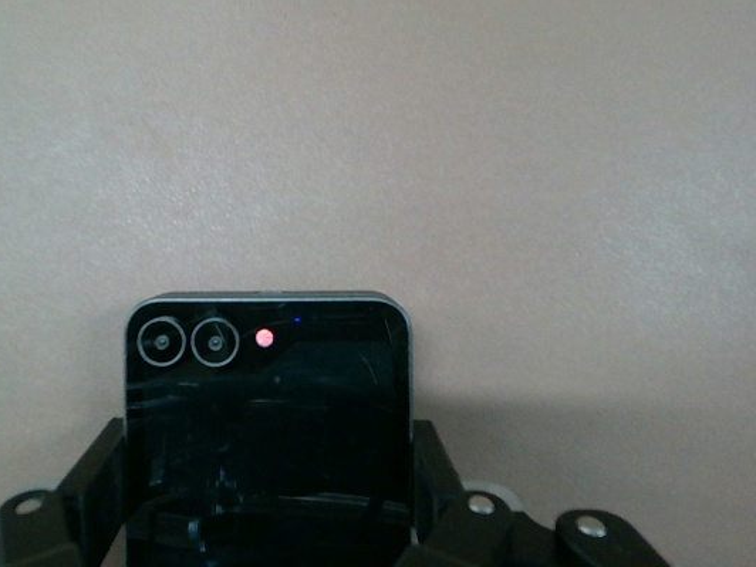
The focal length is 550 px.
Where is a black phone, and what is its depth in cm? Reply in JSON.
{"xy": [267, 409], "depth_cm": 13.2}
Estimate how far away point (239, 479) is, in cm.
13.1
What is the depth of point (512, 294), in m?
0.161
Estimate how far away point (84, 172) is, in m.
0.165
